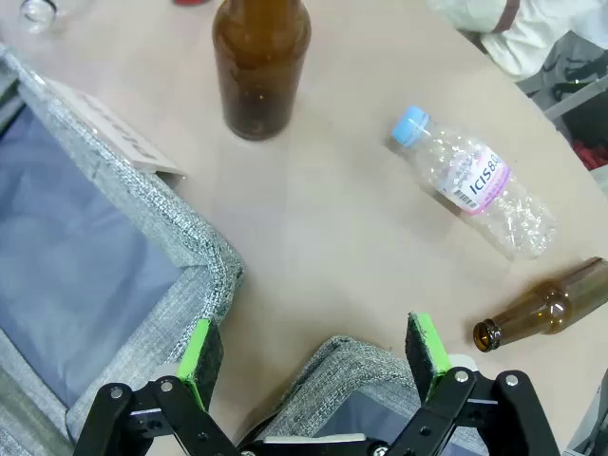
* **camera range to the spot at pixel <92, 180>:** 23 centimeters.
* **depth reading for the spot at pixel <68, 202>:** 23 centimeters.
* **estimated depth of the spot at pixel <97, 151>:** 16 centimeters.
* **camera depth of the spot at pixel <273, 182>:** 27 centimeters.
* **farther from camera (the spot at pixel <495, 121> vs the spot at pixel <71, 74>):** The spot at pixel <495, 121>.
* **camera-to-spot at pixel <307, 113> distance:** 28 centimeters.
